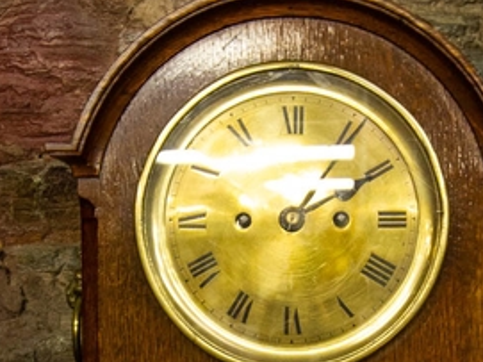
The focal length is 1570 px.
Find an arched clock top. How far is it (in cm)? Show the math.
Location: (289, 6)
Edge pixels: (111, 66), (467, 63)
Size in pixels = √((467 - 111)² + (66 - 63)²) = 356 px
Real size ≈ 22.0 cm
Depth = focal length × real size / size in pixels = 1570 × 22.0 / 356 = 97.0 cm
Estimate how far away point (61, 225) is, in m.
1.12
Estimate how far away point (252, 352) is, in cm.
96.9
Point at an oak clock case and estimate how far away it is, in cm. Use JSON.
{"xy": [291, 309], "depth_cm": 97.2}
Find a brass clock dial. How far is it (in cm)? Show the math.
Location: (293, 220)
Edge pixels: (186, 334), (396, 102)
Size in pixels = √((396 - 186)² + (334 - 102)²) = 313 px
Real size ≈ 19.3 cm
Depth = focal length × real size / size in pixels = 1570 × 19.3 / 313 = 96.8 cm
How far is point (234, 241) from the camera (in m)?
0.97
